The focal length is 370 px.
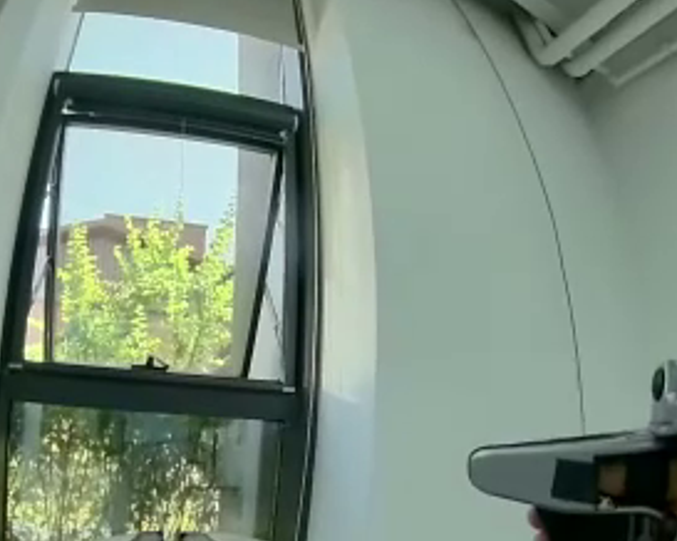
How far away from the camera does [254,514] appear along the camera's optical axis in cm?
92.1

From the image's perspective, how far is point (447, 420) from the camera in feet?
2.68

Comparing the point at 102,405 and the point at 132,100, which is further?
the point at 132,100

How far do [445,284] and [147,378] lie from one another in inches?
28.10

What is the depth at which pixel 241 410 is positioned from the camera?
86.0 cm

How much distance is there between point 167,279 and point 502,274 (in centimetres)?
89.9

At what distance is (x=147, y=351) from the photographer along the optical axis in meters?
0.95

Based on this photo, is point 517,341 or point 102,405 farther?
point 517,341

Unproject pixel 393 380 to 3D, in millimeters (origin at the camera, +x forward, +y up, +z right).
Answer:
(774, -216, 117)

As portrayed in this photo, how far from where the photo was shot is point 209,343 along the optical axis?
1.05 meters

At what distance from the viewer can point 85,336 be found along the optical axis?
34.02 inches

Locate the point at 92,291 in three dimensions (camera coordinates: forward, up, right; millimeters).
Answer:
(901, -37, -673)

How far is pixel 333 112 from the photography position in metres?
1.07

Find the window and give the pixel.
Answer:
(159, 313)

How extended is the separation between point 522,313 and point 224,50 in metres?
1.26

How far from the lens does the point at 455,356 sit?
2.847 feet

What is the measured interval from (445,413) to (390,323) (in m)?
0.23

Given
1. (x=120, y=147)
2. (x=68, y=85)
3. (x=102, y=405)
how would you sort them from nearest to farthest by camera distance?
1. (x=102, y=405)
2. (x=68, y=85)
3. (x=120, y=147)
